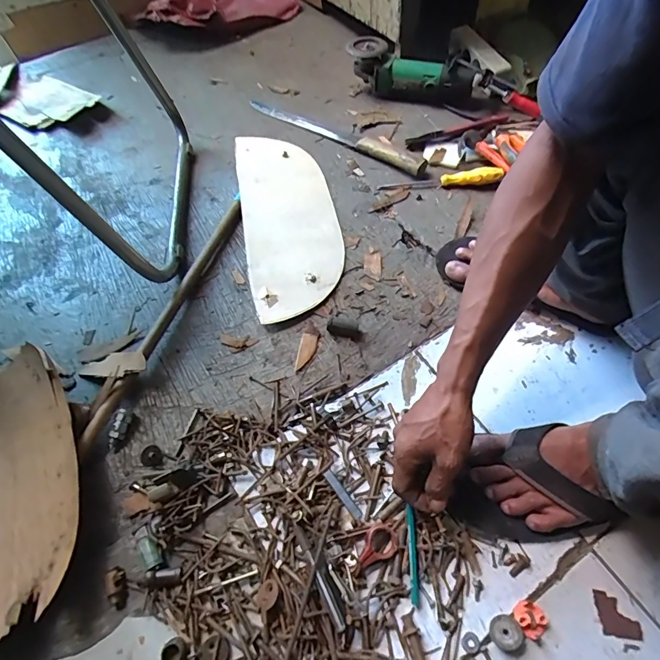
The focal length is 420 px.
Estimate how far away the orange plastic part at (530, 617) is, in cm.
42.5
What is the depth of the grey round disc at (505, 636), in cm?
41.8
